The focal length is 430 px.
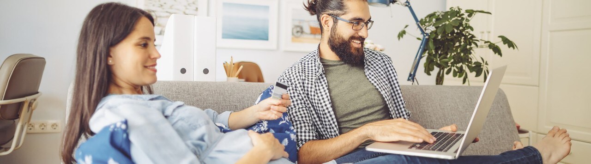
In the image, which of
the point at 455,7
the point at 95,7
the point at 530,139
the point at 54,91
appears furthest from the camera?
the point at 455,7

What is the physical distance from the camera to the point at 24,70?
2521 mm

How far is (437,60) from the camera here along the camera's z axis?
2.40m

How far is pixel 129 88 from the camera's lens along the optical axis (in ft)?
3.34

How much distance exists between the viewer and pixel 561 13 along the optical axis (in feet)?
9.44

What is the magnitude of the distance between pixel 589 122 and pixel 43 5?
392 cm

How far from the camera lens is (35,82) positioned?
276cm

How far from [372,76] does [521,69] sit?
207cm

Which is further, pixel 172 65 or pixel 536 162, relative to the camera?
pixel 172 65

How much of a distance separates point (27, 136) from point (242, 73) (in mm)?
1674

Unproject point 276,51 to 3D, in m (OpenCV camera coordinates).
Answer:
(-0.18, -0.29, 4.05)

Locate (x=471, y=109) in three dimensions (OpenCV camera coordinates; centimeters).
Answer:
(77, 12, 189)

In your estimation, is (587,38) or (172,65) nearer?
(172,65)

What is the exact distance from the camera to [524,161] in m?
1.32

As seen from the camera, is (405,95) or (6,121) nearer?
(405,95)

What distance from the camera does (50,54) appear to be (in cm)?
335

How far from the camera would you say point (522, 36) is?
10.5 ft

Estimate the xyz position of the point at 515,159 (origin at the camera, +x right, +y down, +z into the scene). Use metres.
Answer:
(0.66, 0.23, 1.30)

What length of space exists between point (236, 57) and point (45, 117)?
1.59 metres

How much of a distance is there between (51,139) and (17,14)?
97cm

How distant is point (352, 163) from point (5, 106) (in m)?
2.19

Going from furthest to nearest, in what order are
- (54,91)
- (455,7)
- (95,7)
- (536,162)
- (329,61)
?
1. (455,7)
2. (54,91)
3. (329,61)
4. (536,162)
5. (95,7)

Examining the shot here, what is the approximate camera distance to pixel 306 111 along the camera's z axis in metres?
1.50
